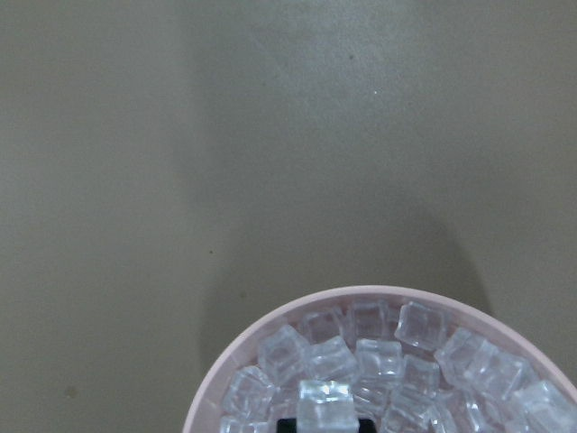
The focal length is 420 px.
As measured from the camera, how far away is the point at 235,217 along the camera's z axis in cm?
31.2

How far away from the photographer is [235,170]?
31.3 centimetres

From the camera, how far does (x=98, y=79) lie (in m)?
0.34

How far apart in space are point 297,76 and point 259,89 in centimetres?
3.0

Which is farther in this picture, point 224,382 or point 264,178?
point 264,178

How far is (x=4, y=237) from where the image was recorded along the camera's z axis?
0.35 meters

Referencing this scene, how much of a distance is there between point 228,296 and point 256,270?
2.9 centimetres

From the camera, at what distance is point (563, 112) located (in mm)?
270

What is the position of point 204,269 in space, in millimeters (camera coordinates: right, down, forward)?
(-64, 41, 315)

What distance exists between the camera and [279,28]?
31.2 cm

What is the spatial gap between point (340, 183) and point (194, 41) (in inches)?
6.30

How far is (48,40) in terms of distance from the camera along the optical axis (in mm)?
352

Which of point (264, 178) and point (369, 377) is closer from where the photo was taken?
point (369, 377)

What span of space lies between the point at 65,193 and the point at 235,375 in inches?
8.59

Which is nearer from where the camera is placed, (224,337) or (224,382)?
(224,382)

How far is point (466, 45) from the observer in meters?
0.28

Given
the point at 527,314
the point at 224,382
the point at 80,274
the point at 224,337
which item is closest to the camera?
the point at 224,382

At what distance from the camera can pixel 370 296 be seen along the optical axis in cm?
20.6

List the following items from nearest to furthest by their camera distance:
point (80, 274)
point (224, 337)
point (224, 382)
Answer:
point (224, 382) → point (224, 337) → point (80, 274)

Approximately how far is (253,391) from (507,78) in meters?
0.26

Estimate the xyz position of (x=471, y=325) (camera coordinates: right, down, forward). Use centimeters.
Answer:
(8.9, 5.4, 20.4)

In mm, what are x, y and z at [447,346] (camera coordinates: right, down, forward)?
(85, 71, 224)

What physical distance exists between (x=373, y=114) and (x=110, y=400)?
0.968 ft
